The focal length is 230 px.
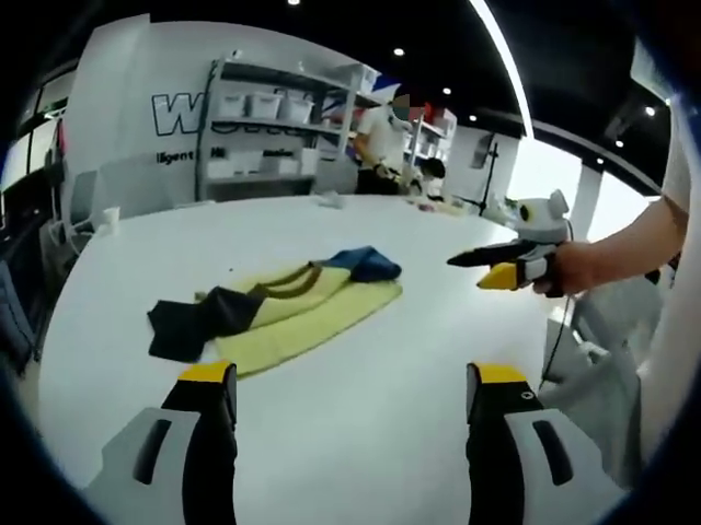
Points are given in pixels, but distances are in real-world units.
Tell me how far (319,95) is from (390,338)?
3158 millimetres

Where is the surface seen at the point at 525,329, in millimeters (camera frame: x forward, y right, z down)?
(414, 390, 155)

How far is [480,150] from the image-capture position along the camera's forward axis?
177.5cm

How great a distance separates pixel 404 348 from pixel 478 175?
537.2 cm

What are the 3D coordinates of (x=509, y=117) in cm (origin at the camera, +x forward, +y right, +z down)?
(346.1, 334.3, -313.4)

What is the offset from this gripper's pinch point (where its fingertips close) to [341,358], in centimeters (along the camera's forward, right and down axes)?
(17.7, -1.7, 8.1)

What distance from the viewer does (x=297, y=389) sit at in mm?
241

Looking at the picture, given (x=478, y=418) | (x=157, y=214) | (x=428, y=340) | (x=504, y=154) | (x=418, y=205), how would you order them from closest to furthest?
(x=478, y=418) → (x=428, y=340) → (x=157, y=214) → (x=418, y=205) → (x=504, y=154)

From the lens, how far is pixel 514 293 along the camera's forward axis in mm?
566

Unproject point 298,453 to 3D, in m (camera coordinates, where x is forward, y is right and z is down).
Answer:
(0.168, -0.056, 0.190)

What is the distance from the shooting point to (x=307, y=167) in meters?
2.311

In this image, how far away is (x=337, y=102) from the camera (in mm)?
2654

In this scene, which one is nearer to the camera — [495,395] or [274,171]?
[495,395]

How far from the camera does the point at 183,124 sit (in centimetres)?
155.1

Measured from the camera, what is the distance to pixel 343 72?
2.301 m

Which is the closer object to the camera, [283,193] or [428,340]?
[428,340]

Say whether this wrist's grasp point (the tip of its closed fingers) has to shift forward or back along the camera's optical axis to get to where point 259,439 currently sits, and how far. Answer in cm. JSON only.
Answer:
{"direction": "forward", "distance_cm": 4.7}

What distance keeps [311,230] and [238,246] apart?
25.5cm

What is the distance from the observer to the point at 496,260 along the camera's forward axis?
11.16 inches

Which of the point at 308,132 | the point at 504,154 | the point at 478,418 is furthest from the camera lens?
the point at 504,154

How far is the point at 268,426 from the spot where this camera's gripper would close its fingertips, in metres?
0.164

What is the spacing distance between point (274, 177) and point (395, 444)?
2.360 metres

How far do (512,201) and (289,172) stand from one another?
3490mm

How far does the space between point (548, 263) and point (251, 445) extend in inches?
15.95

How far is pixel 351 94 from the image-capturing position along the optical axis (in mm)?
2092

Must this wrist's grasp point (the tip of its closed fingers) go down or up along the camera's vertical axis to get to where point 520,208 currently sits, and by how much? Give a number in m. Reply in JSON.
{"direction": "up", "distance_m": 0.128}

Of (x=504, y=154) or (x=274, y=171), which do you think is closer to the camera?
(x=274, y=171)
